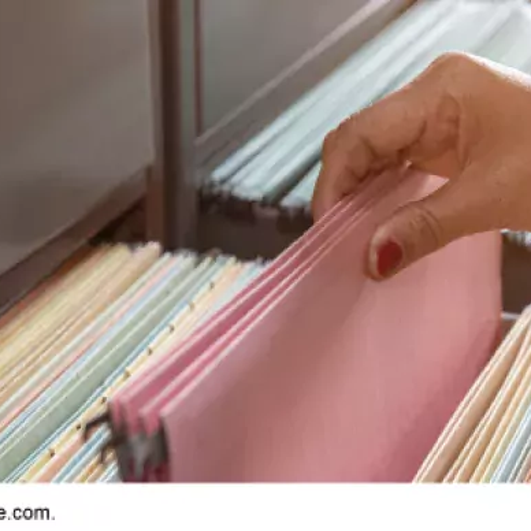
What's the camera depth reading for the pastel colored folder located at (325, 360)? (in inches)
35.4
